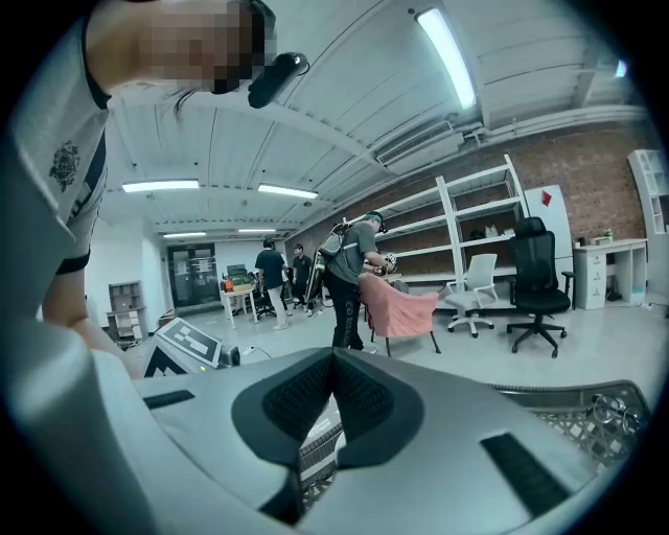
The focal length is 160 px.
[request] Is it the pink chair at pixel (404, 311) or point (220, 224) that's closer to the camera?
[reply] the pink chair at pixel (404, 311)
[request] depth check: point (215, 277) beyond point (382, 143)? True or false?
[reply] true
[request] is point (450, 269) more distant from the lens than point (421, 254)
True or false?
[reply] false
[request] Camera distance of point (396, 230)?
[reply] 223 centimeters
